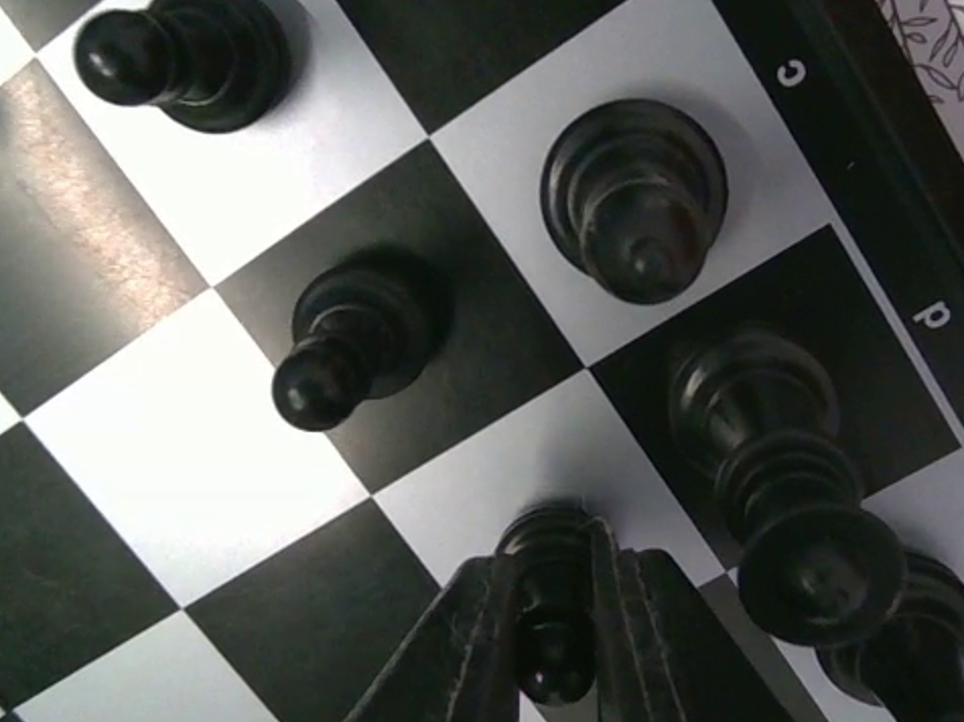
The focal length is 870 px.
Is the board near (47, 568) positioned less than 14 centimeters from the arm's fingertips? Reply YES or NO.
YES
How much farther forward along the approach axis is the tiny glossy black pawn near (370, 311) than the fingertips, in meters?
Approximately 0.012 meters
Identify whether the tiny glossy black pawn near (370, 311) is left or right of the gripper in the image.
Left
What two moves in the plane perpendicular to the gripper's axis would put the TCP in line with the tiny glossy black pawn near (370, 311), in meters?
Left by 0.022 meters, up by 0.030 meters
